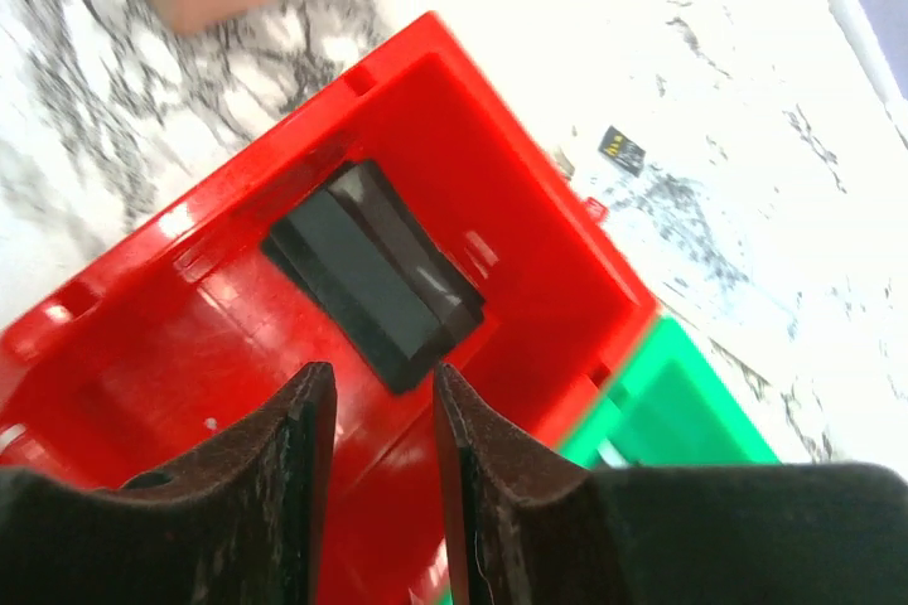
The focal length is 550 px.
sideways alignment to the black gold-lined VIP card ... Right by 112 mm.
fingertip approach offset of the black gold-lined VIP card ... 149 mm.
